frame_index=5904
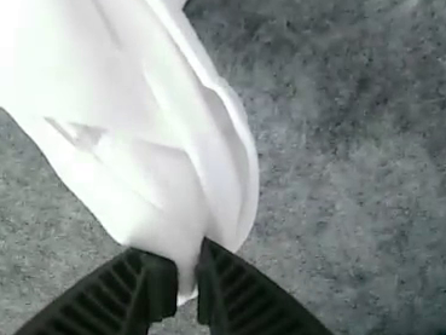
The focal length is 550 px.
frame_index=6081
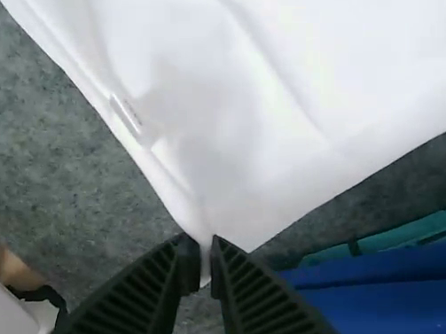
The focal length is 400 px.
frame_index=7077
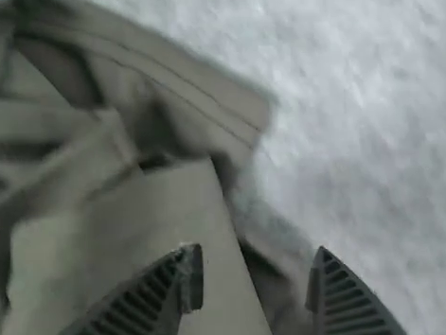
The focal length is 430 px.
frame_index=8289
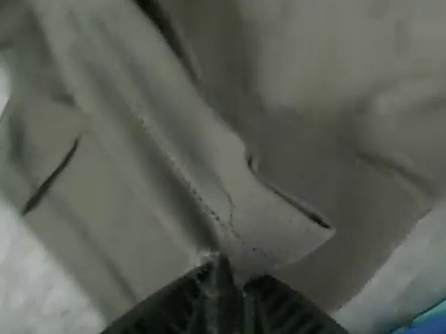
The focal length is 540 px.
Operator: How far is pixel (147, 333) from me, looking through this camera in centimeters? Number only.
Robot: 10.5
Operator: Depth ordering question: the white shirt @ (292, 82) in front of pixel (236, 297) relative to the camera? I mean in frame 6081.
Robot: No
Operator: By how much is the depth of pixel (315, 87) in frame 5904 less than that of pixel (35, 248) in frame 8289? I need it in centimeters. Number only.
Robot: 7.4
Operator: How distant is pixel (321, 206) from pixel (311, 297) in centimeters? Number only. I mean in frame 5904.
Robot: 4.2
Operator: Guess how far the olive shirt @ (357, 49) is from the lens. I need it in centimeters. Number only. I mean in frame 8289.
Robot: 21.5
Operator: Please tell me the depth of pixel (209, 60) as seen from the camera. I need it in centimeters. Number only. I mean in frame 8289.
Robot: 22.3
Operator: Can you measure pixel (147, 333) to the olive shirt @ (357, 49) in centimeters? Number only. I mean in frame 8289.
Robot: 15.2
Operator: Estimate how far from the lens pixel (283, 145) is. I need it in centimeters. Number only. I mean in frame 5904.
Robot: 18.5
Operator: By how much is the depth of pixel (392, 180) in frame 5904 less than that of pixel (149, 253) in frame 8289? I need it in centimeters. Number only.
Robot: 5.9
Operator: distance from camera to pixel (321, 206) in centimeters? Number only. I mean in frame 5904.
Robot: 19.7
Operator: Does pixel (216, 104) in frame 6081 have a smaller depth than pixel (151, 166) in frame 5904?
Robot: No
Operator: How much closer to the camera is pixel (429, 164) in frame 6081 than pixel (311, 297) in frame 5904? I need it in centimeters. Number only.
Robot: 4.3
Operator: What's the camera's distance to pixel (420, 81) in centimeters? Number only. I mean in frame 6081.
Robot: 15.7
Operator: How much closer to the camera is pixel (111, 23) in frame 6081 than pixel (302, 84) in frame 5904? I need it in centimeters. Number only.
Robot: 2.9
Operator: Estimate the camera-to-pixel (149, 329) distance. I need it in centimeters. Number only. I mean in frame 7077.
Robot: 9.6
